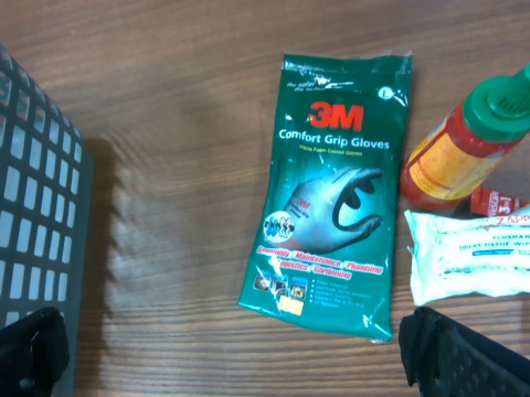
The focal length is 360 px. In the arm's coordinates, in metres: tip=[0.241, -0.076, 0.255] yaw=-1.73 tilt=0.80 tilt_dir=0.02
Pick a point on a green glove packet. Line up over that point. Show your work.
Green glove packet: pixel (320, 258)
Where the gripper would land: (287, 323)
Gap right in the image ≈ 0.033 m
Gap up in the image ≈ 0.059 m
Image right, in the arm's axes = (cos(yaw), sin(yaw)) = (cos(-1.73), sin(-1.73)) = (-0.159, -0.987)
Image up, in the arm's axes = (-sin(yaw), cos(yaw)) = (0.987, -0.159)
Move = gap right × image right + gap up × image up = 0.033 × (-0.159, -0.987) + 0.059 × (0.987, -0.159) = (0.053, -0.042) m
Target = tip + move = (0.241, -0.076) + (0.053, -0.042) = (0.294, -0.118) m
Distance to move = √(0.053² + (-0.042)²) = 0.068 m
Lined up already (within 0.02 m)? 0.068 ≥ 0.02, so no
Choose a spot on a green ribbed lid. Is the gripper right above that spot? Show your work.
Green ribbed lid: pixel (505, 105)
Where the gripper would land: (287, 323)
Gap right in the image ≈ 0.141 m
Gap up in the image ≈ 0.123 m
Image right, in the arm's axes = (cos(yaw), sin(yaw)) = (cos(-1.73), sin(-1.73)) = (-0.159, -0.987)
Image up, in the arm's axes = (-sin(yaw), cos(yaw)) = (0.987, -0.159)
Move = gap right × image right + gap up × image up = 0.141 × (-0.159, -0.987) + 0.123 × (0.987, -0.159) = (0.099, -0.159) m
Target = tip + move = (0.241, -0.076) + (0.099, -0.159) = (0.340, -0.235) m
Distance to move = √(0.099² + (-0.159)²) = 0.187 m
Lined up (within 0.02 m)? 0.187 ≥ 0.02, so no
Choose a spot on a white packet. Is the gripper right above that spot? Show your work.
White packet: pixel (495, 257)
Where the gripper would land: (287, 323)
Gap right in the image ≈ 0.176 m
Gap up in the image ≈ 0.053 m
Image right, in the arm's axes = (cos(yaw), sin(yaw)) = (cos(-1.73), sin(-1.73)) = (-0.159, -0.987)
Image up, in the arm's axes = (-sin(yaw), cos(yaw)) = (0.987, -0.159)
Move = gap right × image right + gap up × image up = 0.176 × (-0.159, -0.987) + 0.053 × (0.987, -0.159) = (0.024, -0.182) m
Target = tip + move = (0.241, -0.076) + (0.024, -0.182) = (0.265, -0.258) m
Distance to move = √(0.024² + (-0.182)²) = 0.184 m
Lined up (within 0.02 m)? 0.184 ≥ 0.02, so no
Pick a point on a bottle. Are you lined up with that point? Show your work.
Bottle: pixel (453, 160)
Where the gripper would land: (287, 323)
Gap right in the image ≈ 0.130 m
Gap up in the image ≈ 0.114 m
Image right, in the arm's axes = (cos(yaw), sin(yaw)) = (cos(-1.73), sin(-1.73)) = (-0.159, -0.987)
Image up, in the arm's axes = (-sin(yaw), cos(yaw)) = (0.987, -0.159)
Move = gap right × image right + gap up × image up = 0.130 × (-0.159, -0.987) + 0.114 × (0.987, -0.159) = (0.092, -0.146) m
Target = tip + move = (0.241, -0.076) + (0.092, -0.146) = (0.333, -0.222) m
Distance to move = √(0.092² + (-0.146)²) = 0.173 m
Lined up (within 0.02 m)? 0.173 ≥ 0.02, so no
